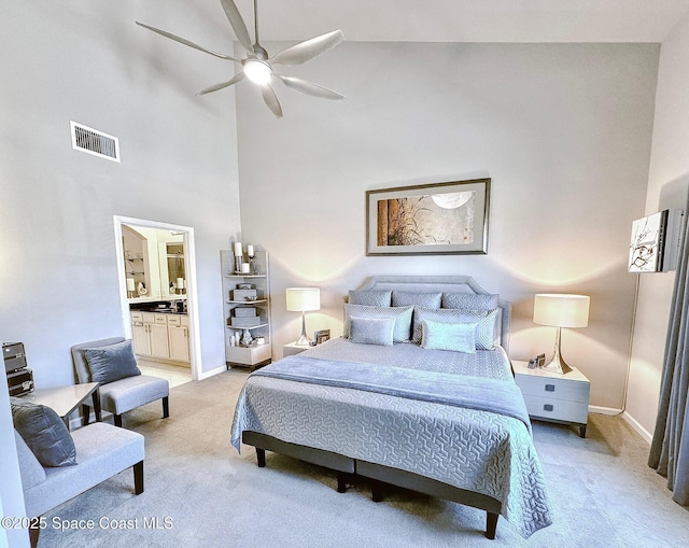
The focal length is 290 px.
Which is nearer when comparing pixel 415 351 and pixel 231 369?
pixel 415 351

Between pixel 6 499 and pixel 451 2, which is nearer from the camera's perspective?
pixel 6 499

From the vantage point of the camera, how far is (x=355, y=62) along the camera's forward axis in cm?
369

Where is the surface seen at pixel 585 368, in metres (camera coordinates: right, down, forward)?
(2.50, 0.98, 3.03)

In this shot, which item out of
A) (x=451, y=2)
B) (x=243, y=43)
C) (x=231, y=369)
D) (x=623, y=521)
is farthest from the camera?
(x=231, y=369)

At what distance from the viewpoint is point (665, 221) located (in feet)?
7.68

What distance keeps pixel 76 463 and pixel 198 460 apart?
875 mm

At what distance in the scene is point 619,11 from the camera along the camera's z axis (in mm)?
2457

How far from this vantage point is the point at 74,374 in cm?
276

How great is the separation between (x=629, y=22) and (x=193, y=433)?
5300 millimetres

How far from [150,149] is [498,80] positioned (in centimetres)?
399

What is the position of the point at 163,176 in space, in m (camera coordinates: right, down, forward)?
(-2.19, -1.18, 3.53)

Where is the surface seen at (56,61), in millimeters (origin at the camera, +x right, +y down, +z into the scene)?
(-2565, -1889, 2600)

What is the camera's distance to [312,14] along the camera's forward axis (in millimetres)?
3322

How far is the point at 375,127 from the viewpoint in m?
3.70

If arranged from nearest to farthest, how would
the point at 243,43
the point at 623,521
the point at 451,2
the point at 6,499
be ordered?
the point at 6,499 → the point at 623,521 → the point at 243,43 → the point at 451,2

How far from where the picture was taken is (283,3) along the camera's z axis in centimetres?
322

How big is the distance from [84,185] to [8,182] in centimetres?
53

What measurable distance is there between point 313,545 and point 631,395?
3.22m

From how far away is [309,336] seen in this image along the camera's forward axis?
432cm

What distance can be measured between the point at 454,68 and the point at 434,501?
4110mm

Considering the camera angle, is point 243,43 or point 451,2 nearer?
point 243,43

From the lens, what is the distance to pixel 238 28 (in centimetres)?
223
